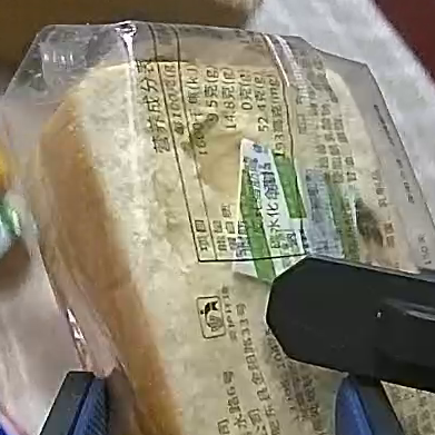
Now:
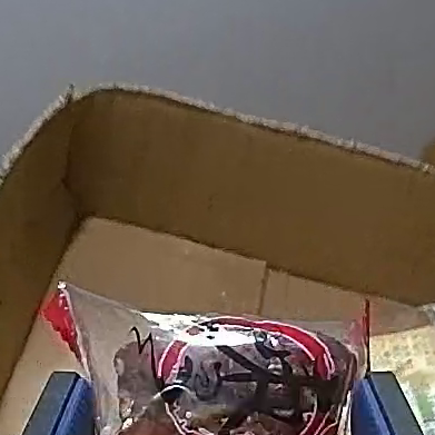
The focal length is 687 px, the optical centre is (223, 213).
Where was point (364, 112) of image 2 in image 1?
out of view
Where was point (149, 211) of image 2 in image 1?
out of view
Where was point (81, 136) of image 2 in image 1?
out of view
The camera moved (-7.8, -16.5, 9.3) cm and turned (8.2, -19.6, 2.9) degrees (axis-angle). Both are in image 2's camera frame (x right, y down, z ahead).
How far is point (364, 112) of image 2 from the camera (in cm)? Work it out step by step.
Same point in image 1: out of view, so can't triangulate
Depth ≈ 78.0 cm
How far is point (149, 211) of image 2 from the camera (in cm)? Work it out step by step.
Same point in image 1: out of view, so can't triangulate
Depth ≈ 26.9 cm
